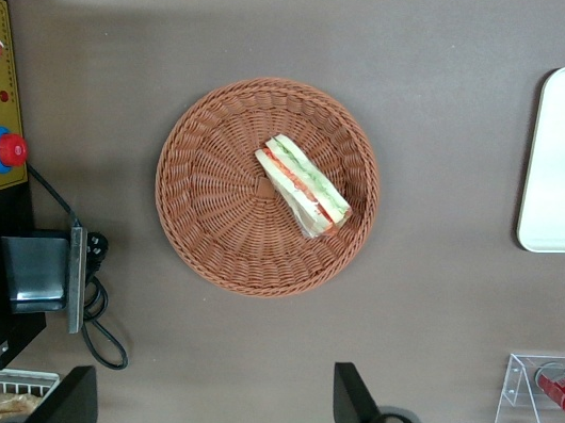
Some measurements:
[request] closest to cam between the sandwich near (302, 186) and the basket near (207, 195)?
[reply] sandwich
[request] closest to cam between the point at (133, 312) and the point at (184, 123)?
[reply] point at (184, 123)
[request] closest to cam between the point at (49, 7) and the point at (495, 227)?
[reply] point at (49, 7)
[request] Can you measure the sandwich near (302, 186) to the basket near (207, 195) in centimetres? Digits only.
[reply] 15
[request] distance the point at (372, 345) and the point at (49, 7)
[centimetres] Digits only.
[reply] 67
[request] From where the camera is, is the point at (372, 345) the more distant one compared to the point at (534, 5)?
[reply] Yep.
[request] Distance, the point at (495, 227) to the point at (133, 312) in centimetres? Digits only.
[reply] 56
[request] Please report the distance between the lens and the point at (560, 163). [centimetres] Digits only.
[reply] 59
